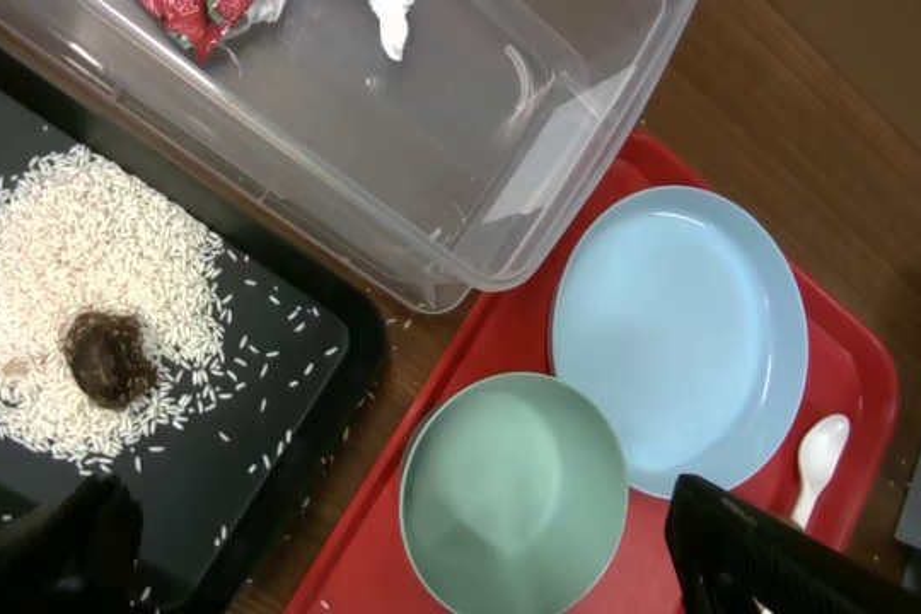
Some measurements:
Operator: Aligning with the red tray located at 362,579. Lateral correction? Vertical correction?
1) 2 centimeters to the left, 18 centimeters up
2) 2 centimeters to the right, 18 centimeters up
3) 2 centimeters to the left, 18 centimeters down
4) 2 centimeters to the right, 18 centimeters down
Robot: 3
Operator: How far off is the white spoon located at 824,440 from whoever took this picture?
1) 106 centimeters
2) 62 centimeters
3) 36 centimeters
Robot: 3
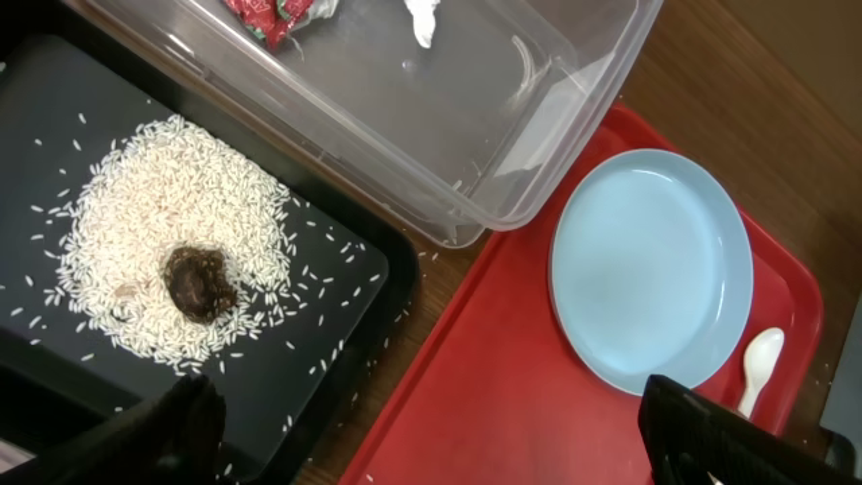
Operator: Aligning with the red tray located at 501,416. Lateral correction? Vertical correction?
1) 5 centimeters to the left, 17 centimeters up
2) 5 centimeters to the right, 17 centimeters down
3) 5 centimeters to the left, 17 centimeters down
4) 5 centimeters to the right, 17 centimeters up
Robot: 2
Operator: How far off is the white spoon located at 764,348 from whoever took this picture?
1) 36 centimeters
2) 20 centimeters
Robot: 1
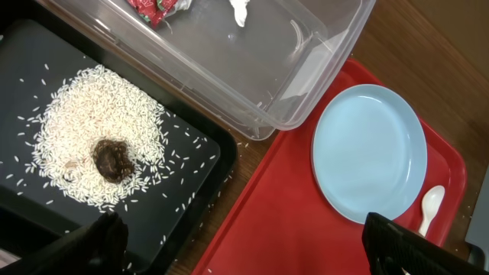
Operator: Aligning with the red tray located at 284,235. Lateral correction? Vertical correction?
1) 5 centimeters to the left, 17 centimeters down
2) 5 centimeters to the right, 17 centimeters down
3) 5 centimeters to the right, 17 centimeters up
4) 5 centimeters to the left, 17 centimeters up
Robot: 2
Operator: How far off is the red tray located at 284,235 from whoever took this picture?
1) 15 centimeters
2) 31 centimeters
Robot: 2
